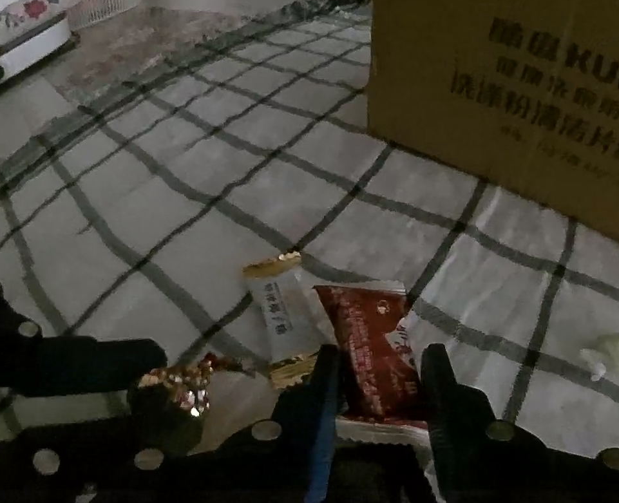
Operator: Could you estimate how far the surface at (x=504, y=328) is from the camera? Report lengths in centimeters. A rough figure will do. Leave out the unit.
Robot: 14
Operator: The surface at (x=484, y=369) vs the surface at (x=549, y=207), which is nearer the lens?
Robot: surface at (x=484, y=369)
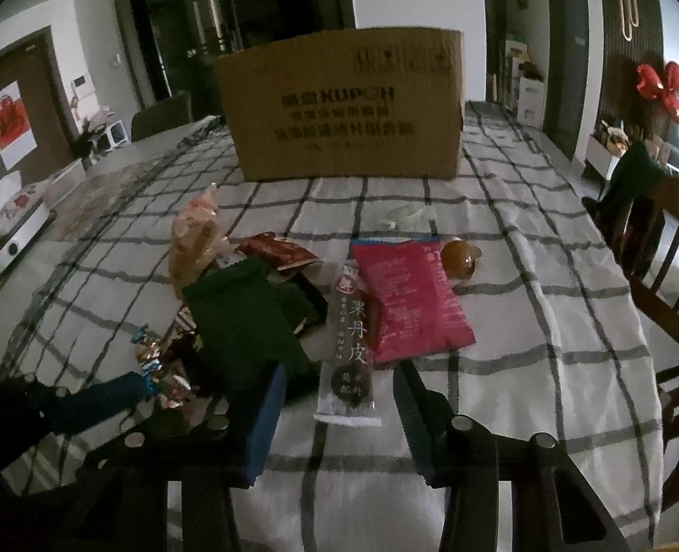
Operator: Could you estimate how far the surface at (x=364, y=395) is from the camera? Report lengths in centimeters. A rough figure will do. Leave out the unit.
Robot: 12
Operator: The surface at (x=139, y=412) vs the surface at (x=442, y=194), which is nearer the lens?
Robot: surface at (x=139, y=412)
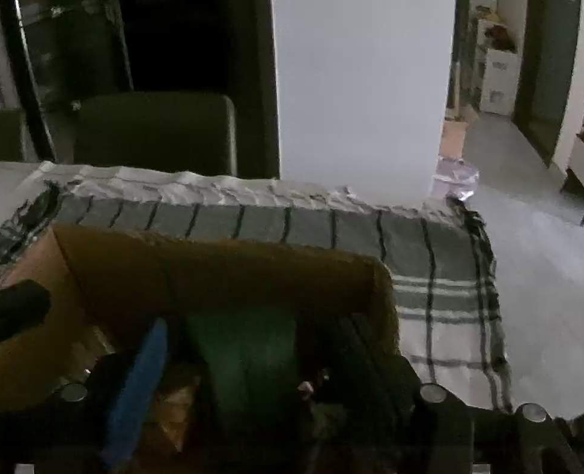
Operator: Could you estimate how far the surface at (x=362, y=18) is from the camera? Report lengths in centimeters. A rough figure will do. Leave out the unit.
Robot: 101
Operator: The surface at (x=374, y=402) vs the surface at (x=345, y=54), which is nearer the lens?
Robot: surface at (x=374, y=402)
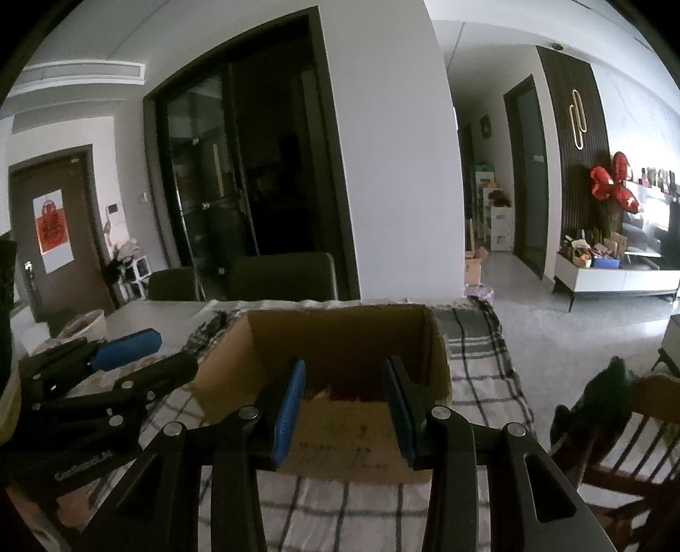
Operator: Could you estimate how far the surface at (x=227, y=428) is from the camera? Report lengths in centimeters. A rough figure will do. Leave out the unit.
Robot: 7
Operator: The surface at (x=395, y=100) vs the surface at (x=528, y=292), which is nearer the lens?
Robot: surface at (x=395, y=100)
